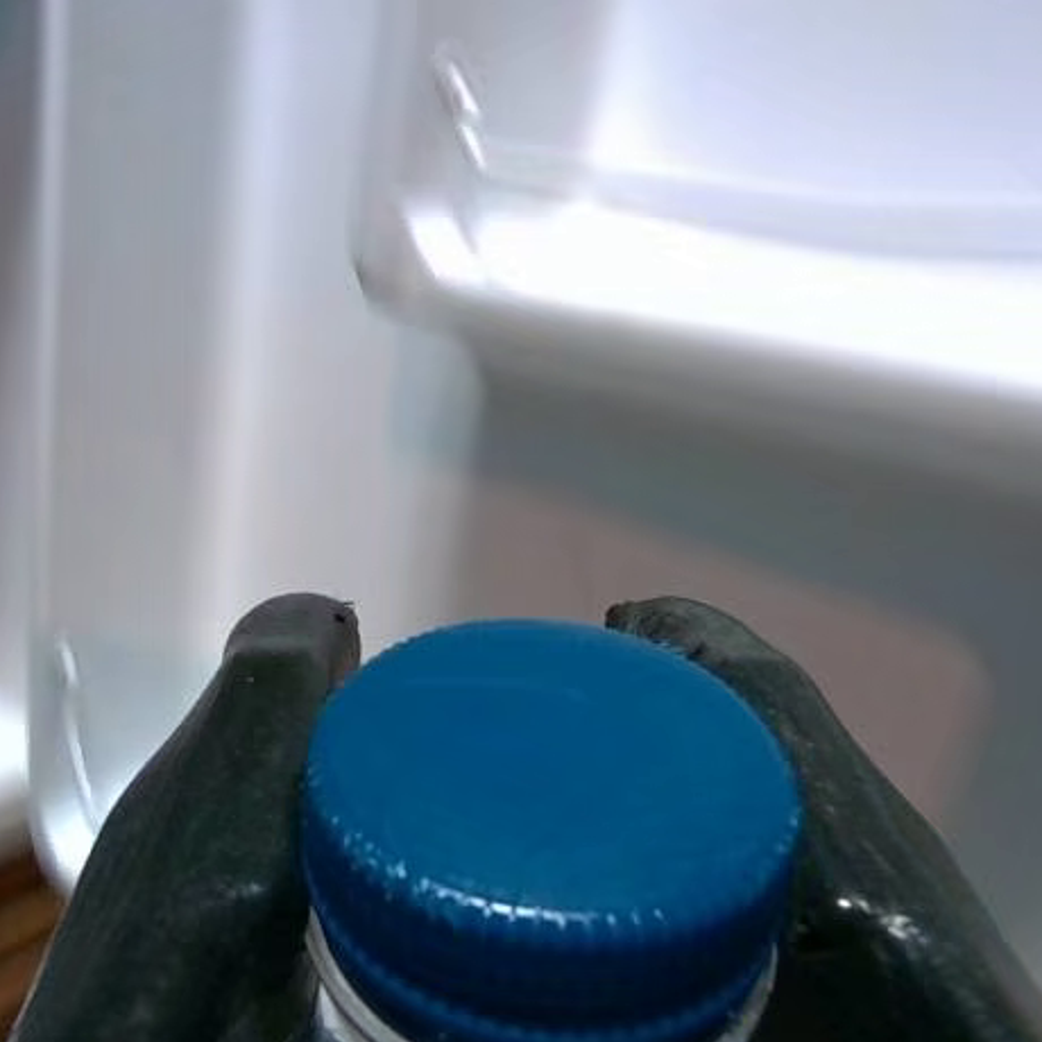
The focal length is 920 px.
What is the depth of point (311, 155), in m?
0.319
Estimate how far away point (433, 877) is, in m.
0.054
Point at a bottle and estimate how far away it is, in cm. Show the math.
Pixel: (549, 816)
Opposite edges: (302, 853), (791, 853)
Apparent span = 791 - 302 = 489 px
Real span: about 3.1 cm
Depth = focal length * real span / apparent span = 920 * 3.1 / 489 = 5.8 cm
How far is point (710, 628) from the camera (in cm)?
8.4
